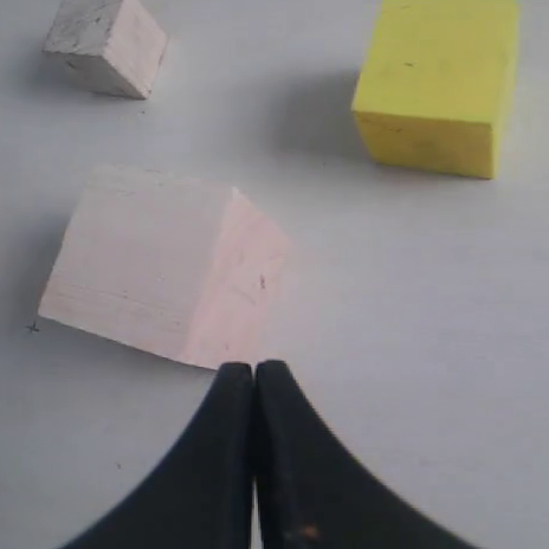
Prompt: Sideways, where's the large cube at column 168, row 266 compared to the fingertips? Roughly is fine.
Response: Left 3 centimetres.

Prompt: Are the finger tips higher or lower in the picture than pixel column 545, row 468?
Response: Higher.

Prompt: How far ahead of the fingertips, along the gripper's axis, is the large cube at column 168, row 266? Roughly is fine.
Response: Roughly 14 centimetres.

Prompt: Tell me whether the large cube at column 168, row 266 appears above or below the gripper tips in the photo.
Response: Above.

